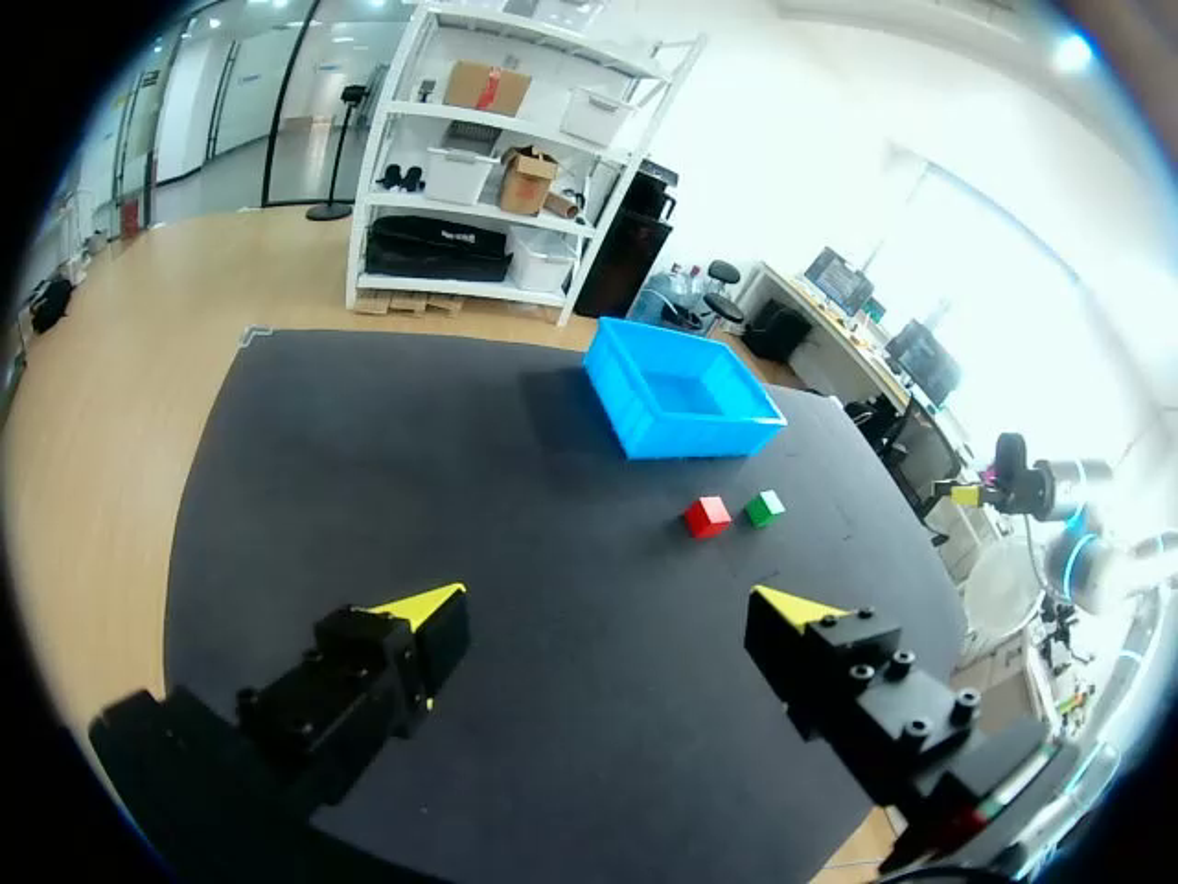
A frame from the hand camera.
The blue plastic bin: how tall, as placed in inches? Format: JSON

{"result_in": 2.8}

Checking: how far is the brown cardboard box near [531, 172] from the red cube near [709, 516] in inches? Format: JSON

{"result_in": 59.1}

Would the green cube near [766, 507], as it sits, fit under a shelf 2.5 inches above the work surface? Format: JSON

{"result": true}

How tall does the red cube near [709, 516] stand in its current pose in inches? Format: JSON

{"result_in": 1.1}

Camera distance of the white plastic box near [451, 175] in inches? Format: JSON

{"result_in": 45.1}

